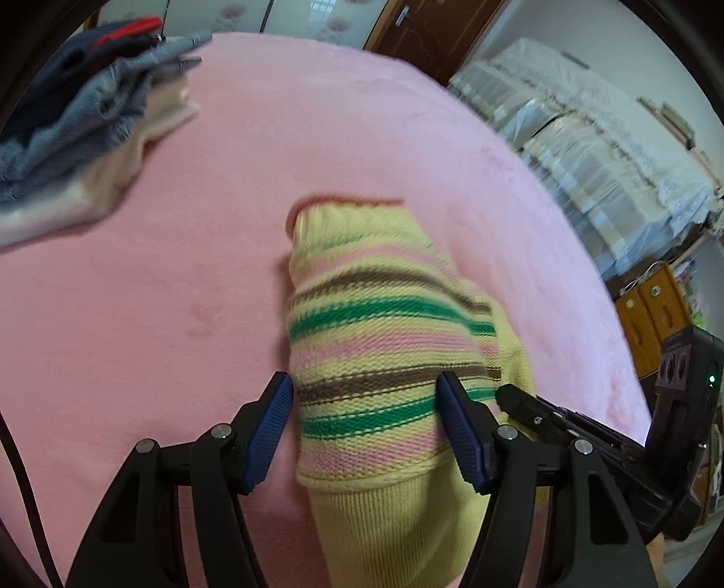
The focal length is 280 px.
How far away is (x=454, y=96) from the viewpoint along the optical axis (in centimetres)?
133.9

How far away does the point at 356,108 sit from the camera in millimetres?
380

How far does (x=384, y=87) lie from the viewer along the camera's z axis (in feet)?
1.75

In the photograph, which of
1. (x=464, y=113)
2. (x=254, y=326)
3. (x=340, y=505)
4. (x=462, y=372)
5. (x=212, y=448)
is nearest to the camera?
(x=212, y=448)

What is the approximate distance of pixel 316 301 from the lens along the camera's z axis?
0.12 m

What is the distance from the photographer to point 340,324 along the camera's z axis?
0.364 feet

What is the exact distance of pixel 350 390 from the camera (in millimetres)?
98

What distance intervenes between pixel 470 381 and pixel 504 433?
0.176 feet

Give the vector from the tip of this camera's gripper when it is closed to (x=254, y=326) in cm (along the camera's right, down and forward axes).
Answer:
(-6.3, -2.4, 2.5)

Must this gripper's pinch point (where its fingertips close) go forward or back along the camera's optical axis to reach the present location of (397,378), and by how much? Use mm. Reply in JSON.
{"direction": "back", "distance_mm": 29}

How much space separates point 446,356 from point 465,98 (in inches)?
72.54

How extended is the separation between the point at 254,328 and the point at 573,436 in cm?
20.0

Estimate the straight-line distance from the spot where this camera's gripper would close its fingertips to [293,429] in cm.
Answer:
4.6

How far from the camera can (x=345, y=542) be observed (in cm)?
8.4

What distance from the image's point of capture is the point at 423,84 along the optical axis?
74.4cm

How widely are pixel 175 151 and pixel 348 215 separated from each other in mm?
219

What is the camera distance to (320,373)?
0.10 m

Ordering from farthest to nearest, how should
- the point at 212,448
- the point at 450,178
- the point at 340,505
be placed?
the point at 450,178, the point at 340,505, the point at 212,448

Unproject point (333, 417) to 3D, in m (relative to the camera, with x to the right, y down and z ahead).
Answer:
(-0.010, 0.040, 0.097)

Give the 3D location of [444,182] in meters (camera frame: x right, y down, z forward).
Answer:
(0.108, -0.164, 0.331)

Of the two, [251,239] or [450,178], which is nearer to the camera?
[251,239]

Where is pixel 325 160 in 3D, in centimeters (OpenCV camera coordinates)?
(-3.8, -15.5, 26.5)

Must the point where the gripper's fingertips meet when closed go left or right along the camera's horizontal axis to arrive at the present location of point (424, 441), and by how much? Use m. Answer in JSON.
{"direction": "right", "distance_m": 0.023}

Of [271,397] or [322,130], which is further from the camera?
[322,130]

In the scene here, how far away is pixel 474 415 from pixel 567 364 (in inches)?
10.12

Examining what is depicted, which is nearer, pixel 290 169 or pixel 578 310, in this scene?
pixel 290 169
